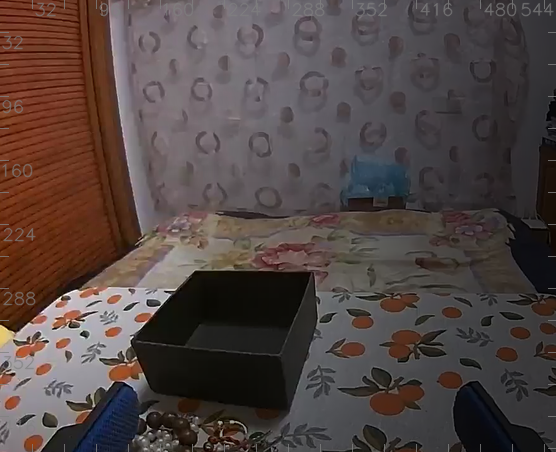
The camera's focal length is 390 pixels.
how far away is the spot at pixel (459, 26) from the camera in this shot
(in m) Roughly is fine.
1.7
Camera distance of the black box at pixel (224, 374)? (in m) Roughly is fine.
0.3
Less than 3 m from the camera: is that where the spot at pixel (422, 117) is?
Yes
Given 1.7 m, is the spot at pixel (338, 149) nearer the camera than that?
No
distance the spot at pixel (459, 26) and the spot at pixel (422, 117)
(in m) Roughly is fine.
0.6
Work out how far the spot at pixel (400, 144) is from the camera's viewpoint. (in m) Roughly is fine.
2.1
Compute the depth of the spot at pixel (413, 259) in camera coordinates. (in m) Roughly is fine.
1.1
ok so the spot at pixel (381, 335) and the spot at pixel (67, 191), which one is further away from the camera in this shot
spot at pixel (67, 191)
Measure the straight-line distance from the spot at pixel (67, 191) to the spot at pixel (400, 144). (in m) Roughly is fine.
1.7
